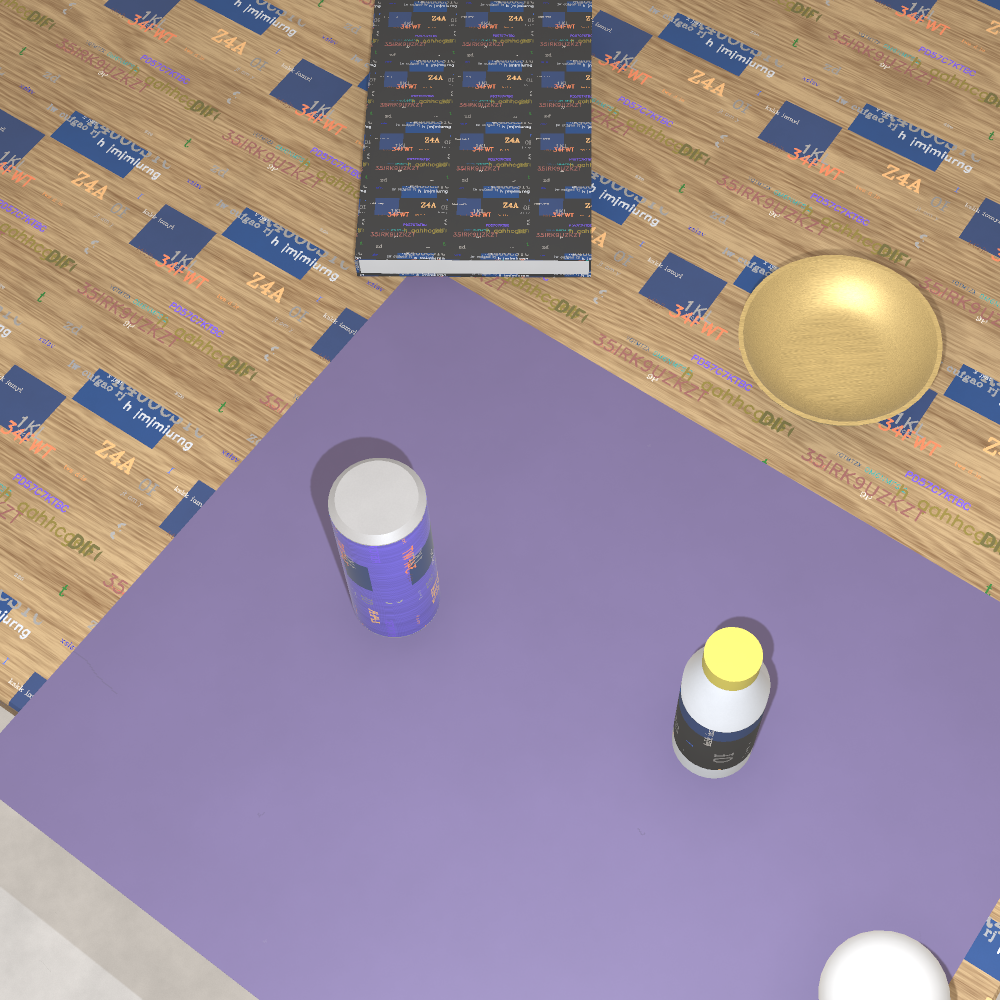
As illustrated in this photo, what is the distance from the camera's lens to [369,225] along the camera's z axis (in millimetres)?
1132

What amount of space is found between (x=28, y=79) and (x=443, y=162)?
0.318 m

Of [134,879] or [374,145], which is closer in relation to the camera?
[134,879]

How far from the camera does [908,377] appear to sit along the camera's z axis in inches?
42.33

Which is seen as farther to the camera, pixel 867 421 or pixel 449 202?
pixel 449 202

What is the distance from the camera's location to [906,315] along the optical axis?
1091 millimetres

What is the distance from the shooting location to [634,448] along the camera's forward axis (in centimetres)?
107.0

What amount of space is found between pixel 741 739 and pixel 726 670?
0.072 m

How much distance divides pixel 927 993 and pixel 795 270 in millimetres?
467

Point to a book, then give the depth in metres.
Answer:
(478, 140), 1.162 metres

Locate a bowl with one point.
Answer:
(840,340)

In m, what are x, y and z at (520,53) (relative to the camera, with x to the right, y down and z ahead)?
(0.014, -0.314, 1.197)

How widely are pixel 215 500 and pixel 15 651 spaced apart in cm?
15.1

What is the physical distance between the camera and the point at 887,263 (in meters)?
1.130

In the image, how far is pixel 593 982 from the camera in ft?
3.017

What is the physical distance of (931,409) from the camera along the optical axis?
107.8 centimetres

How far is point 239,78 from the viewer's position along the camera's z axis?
4.000 ft

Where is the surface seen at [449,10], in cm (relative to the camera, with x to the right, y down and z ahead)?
(-3.6, -35.0, 121.7)

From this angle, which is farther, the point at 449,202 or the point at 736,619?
the point at 449,202
